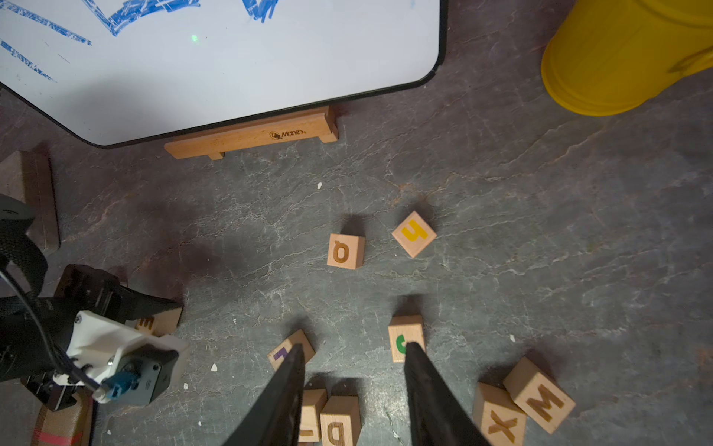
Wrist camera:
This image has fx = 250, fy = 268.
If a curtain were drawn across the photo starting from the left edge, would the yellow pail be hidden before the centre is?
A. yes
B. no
B
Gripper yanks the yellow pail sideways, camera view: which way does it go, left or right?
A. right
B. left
B
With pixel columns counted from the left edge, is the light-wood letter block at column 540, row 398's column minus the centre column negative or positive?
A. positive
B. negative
A
